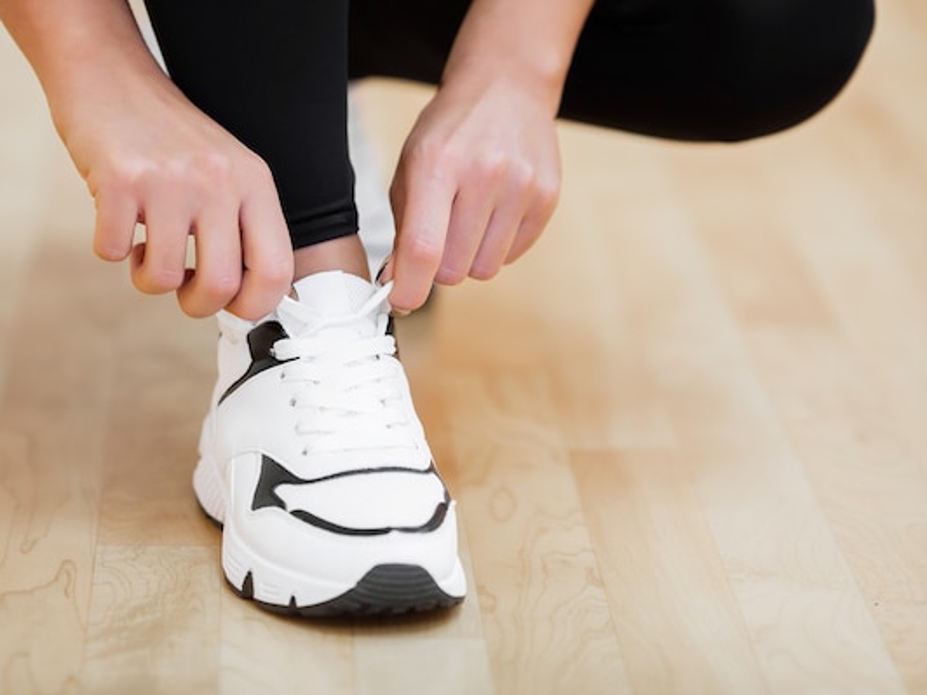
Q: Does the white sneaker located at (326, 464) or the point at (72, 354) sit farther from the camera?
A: Probably the point at (72, 354).
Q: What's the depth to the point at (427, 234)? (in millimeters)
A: Somewhere near 932 millimeters.
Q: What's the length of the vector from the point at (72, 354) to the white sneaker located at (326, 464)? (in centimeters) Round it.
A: Close to 26 centimeters.
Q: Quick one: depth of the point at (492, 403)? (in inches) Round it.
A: Roughly 44 inches.
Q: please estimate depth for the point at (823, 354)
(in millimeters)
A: About 1186 millimeters.
